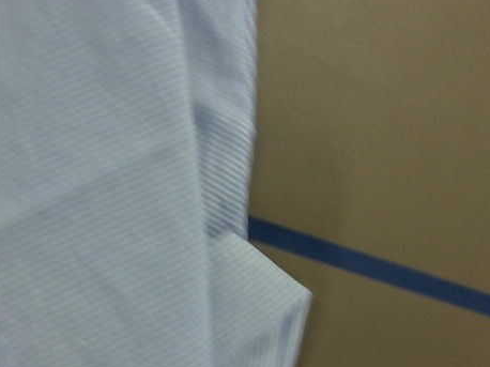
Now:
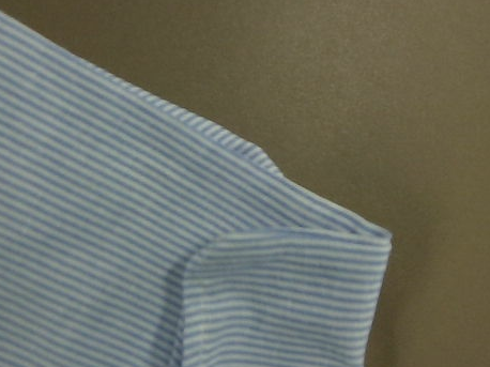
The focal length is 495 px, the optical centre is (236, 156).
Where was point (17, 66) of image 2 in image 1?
out of view
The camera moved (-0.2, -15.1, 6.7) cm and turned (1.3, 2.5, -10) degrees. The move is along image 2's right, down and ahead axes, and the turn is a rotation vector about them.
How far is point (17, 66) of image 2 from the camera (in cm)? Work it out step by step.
Same point in image 1: out of view, so can't triangulate
Depth ~ 13.0 cm
